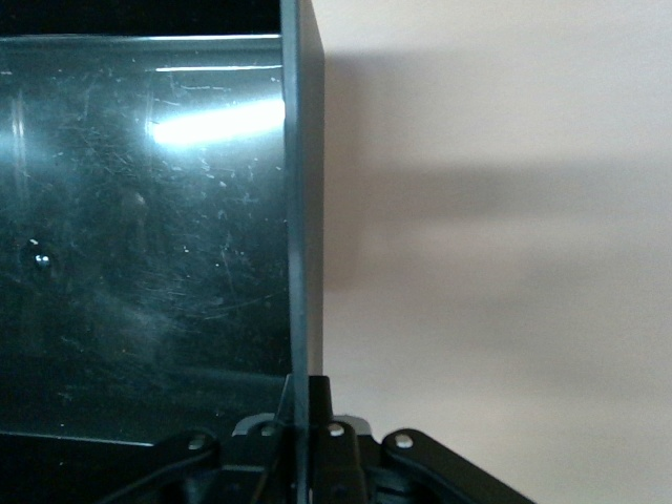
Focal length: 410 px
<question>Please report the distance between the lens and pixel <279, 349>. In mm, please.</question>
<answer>I'd estimate 218 millimeters.</answer>
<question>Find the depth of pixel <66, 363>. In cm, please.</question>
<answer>Roughly 22.9 centimeters from the viewpoint.</answer>
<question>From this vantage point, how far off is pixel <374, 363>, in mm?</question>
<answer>Roughly 279 millimeters.</answer>
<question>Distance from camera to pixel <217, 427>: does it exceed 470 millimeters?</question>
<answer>No.</answer>
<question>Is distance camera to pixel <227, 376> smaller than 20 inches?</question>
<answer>Yes.</answer>
